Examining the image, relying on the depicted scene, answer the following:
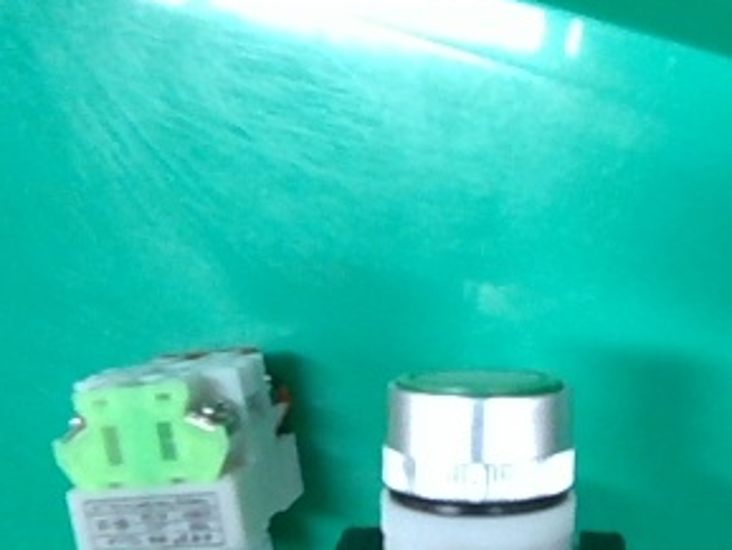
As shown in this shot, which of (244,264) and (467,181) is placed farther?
(244,264)

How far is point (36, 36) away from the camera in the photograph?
0.227 meters

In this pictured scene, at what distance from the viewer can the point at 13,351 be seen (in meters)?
0.243

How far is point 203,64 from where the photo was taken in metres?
0.214

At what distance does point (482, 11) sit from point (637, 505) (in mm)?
105

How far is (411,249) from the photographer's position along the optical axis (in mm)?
206

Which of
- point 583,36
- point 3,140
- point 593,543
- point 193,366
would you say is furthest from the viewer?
point 3,140

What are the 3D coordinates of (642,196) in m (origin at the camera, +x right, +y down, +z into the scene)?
(0.054, -0.015, 0.187)

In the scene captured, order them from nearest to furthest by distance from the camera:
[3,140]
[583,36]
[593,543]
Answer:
[593,543], [583,36], [3,140]

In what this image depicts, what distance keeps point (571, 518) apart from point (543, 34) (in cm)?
9.7

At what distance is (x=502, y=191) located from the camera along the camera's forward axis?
197 millimetres

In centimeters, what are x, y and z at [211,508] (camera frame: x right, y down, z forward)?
(-2.9, 4.5, 19.7)

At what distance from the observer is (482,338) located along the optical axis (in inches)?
8.01

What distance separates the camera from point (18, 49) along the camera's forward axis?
9.00 inches

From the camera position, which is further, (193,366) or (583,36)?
(193,366)

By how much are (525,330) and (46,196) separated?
0.111 m

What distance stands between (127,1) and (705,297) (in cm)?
13.6

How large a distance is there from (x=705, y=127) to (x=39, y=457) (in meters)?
0.169

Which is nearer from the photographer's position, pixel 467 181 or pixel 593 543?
pixel 593 543

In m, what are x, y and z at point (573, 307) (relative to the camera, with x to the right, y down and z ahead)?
(0.042, 0.007, 0.196)

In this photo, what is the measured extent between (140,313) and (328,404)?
0.155 ft

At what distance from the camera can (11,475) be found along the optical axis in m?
0.249

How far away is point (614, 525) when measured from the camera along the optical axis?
0.200m
